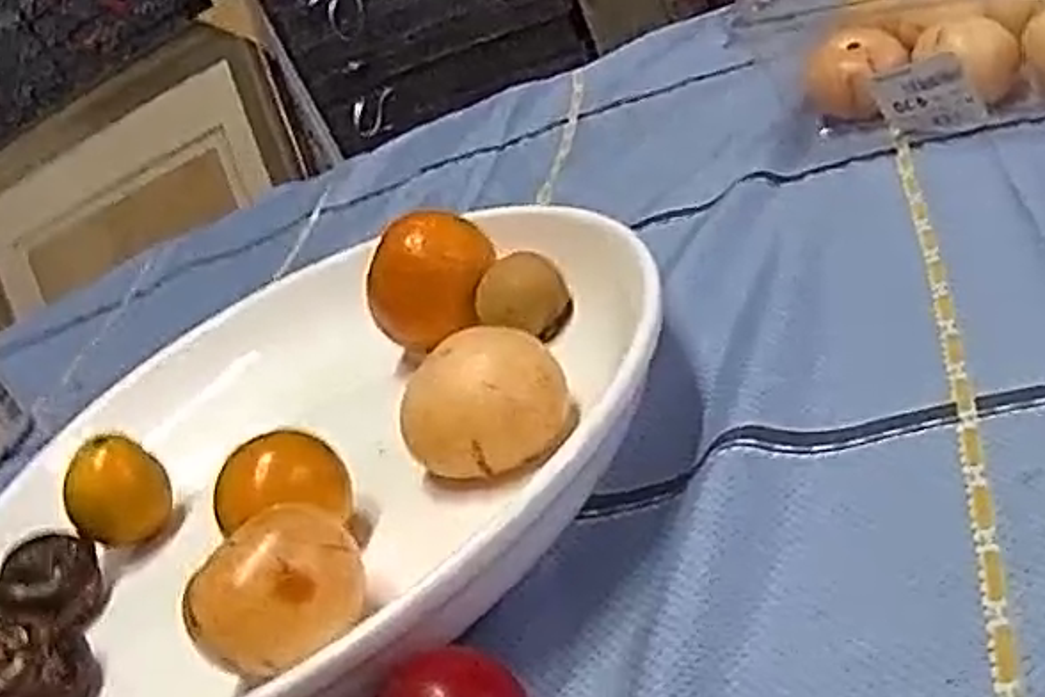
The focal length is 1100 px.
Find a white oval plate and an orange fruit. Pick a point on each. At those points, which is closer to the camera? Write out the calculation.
White oval plate: at (287, 358), depth ≈ 41.2 cm
Orange fruit: at (425, 262), depth ≈ 34.5 cm
Depths: 34.5 < 41.2
Answer: orange fruit
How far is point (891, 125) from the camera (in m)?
0.380
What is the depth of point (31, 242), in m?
1.486
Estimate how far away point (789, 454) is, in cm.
26.3
